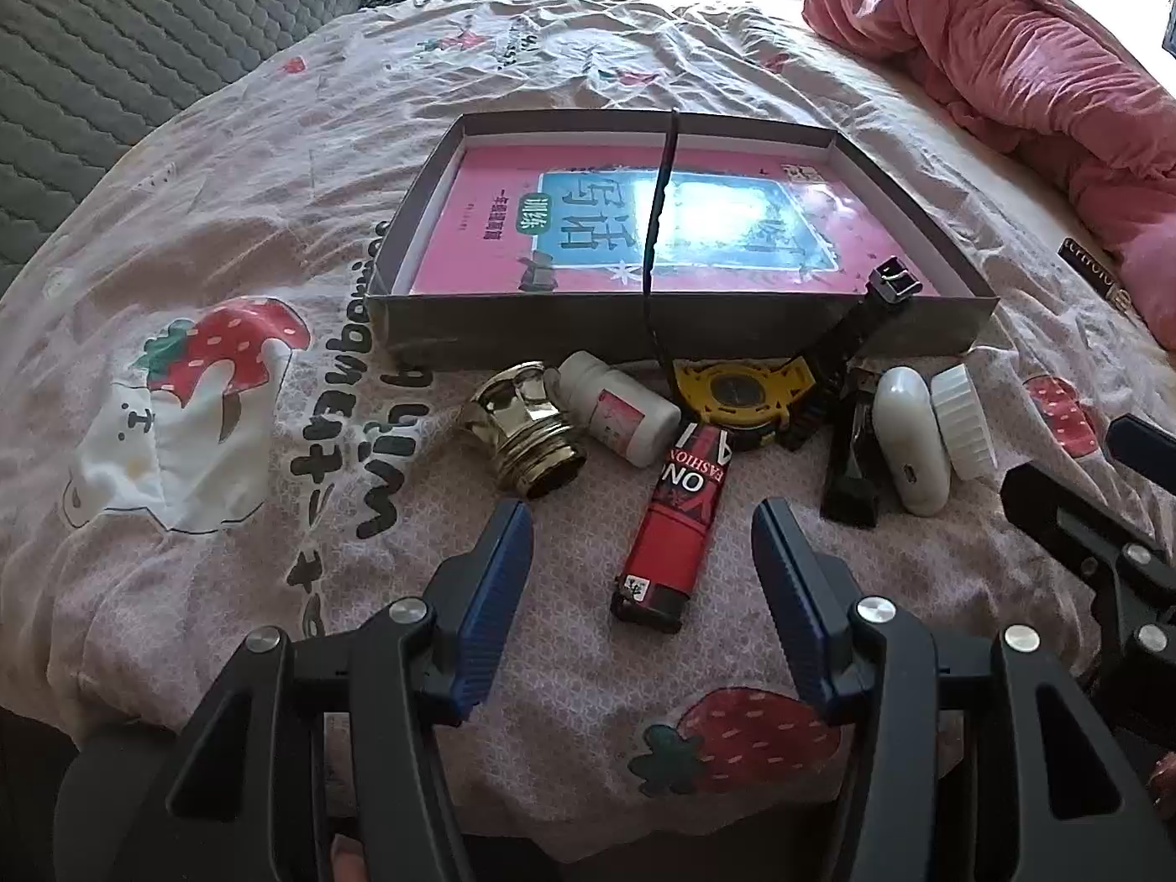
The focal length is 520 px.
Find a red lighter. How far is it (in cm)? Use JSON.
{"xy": [671, 518], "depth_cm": 16.7}
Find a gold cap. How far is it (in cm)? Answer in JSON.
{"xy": [527, 427], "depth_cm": 15.9}
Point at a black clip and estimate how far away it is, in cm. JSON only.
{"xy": [853, 471], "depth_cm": 18.0}
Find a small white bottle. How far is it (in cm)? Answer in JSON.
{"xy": [623, 407], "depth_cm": 18.4}
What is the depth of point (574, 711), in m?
0.132
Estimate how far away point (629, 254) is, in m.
0.263
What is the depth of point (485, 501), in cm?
16.9
